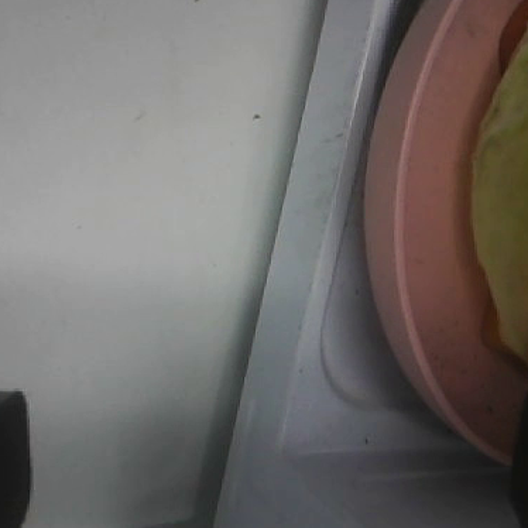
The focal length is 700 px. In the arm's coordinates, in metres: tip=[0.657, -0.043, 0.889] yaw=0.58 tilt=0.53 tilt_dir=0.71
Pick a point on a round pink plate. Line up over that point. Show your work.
Round pink plate: pixel (431, 292)
Going straight down, the gripper lands at: (54, 242)
Error right in the image ≈ 0.119 m
Error up in the image ≈ -0.022 m
Image right, in the arm's axes = (cos(yaw), sin(yaw)) = (cos(0.58), sin(0.58)) = (0.836, 0.548)
Image up, in the arm's axes = (-sin(yaw), cos(yaw)) = (-0.548, 0.836)
Move = error right · image right + error up · image up = 0.119 · (0.836, 0.548) + (-0.022) · (-0.548, 0.836) = (0.112, 0.047) m
Target = tip + move = (0.657, -0.043) + (0.112, 0.047) = (0.769, 0.004) m
Length of the move = √(0.112² + 0.047²) = 0.121 m
Lined up already (within 0.02 m)? 0.121 ≥ 0.02, so no
